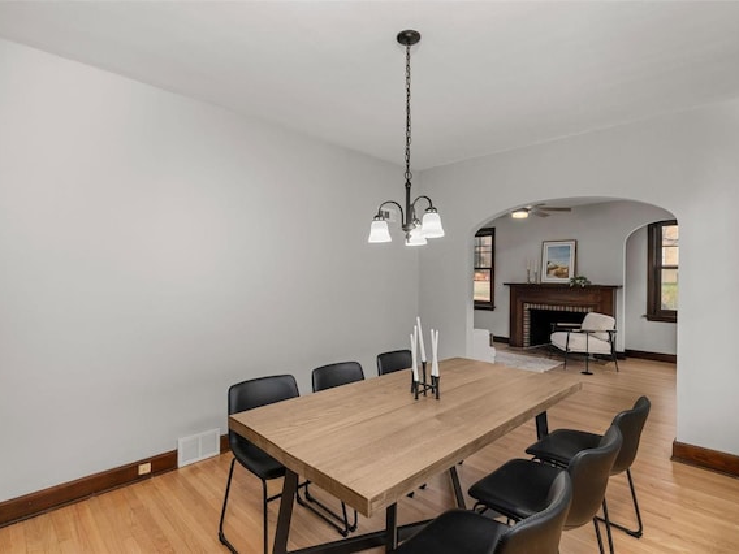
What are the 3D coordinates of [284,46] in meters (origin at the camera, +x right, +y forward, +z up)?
(-0.49, 2.29, 1.33)

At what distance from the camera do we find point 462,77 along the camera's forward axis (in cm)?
262

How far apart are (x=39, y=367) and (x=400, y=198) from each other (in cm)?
368

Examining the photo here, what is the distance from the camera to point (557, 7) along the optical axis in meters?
1.90

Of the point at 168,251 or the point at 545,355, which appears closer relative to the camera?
the point at 168,251

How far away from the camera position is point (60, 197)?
8.35ft

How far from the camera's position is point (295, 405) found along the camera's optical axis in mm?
2122

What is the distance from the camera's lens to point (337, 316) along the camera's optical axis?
4.12 metres

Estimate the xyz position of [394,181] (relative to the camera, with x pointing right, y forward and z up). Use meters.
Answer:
(0.31, 4.74, 1.15)

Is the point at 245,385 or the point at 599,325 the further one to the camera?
the point at 599,325

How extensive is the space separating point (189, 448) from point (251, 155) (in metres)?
2.42

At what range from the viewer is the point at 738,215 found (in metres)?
2.85

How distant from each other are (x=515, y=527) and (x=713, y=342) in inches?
117

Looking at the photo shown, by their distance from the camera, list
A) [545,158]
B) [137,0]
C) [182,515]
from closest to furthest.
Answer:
1. [137,0]
2. [182,515]
3. [545,158]

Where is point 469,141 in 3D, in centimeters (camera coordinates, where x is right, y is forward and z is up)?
(100, 390, 135)

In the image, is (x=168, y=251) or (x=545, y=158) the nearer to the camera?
(x=168, y=251)

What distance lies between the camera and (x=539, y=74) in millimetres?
2576

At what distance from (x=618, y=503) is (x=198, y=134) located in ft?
13.0

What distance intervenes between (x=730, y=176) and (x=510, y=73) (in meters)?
1.91

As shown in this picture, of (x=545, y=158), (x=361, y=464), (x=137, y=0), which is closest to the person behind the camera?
(x=361, y=464)

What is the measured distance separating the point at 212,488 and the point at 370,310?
229cm

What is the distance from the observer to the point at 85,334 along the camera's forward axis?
2.62m

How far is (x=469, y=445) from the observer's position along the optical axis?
1601 mm
